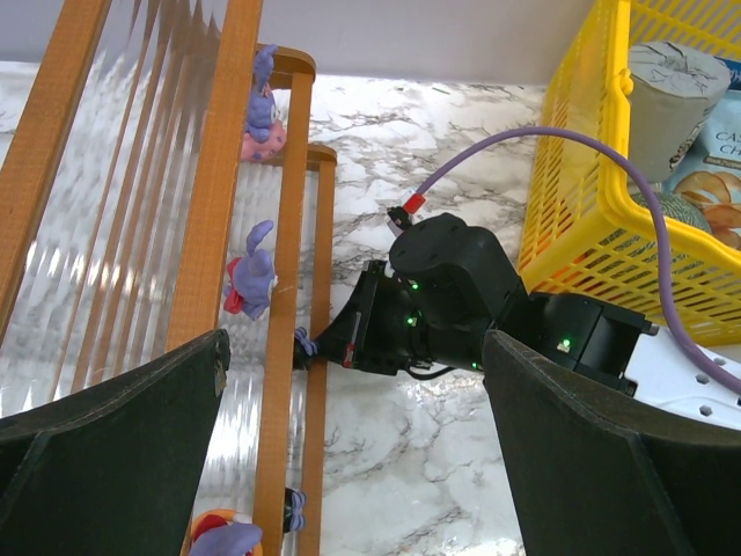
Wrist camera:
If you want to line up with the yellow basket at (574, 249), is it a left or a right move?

Right.

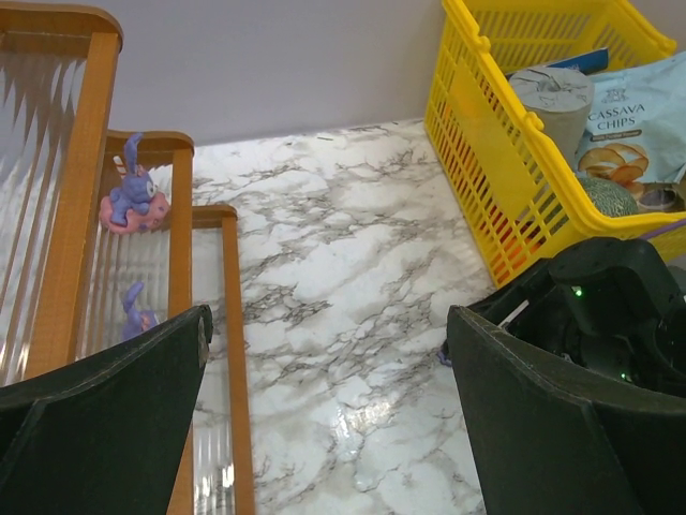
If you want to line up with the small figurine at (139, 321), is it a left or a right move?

Left.

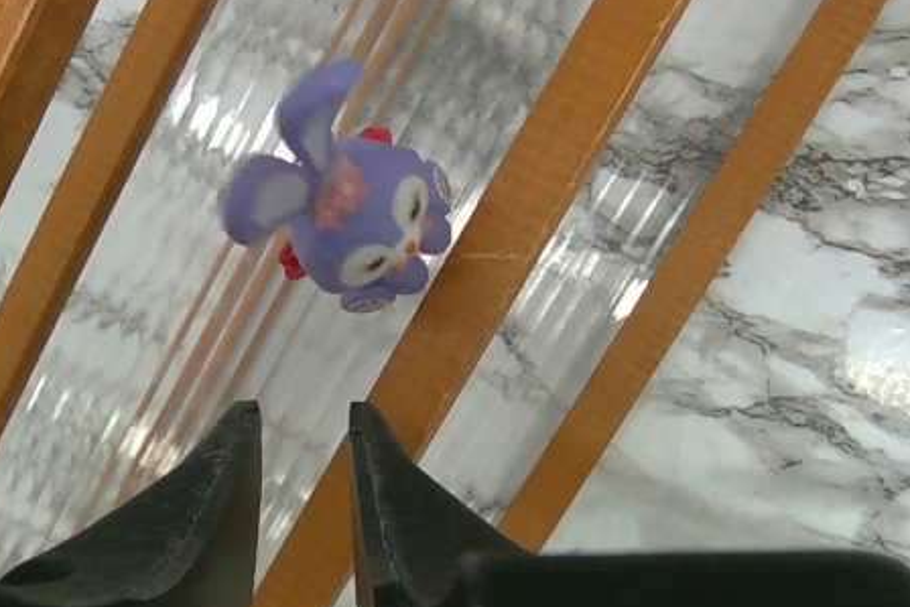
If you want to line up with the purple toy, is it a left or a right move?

Right.

